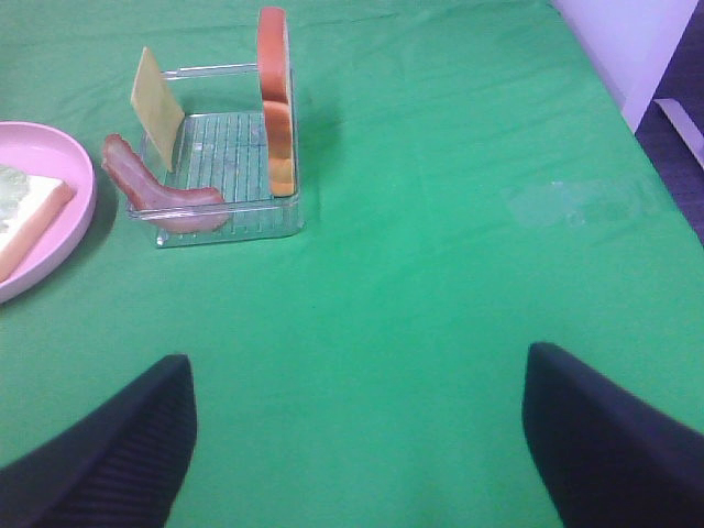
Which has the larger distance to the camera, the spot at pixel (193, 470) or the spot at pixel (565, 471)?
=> the spot at pixel (193, 470)
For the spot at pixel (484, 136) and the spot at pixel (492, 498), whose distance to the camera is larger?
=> the spot at pixel (484, 136)
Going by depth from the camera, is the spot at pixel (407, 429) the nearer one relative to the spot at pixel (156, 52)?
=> yes
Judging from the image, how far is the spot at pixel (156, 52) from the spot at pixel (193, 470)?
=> 47.9cm
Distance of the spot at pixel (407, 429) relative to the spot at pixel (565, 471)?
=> 26.5cm
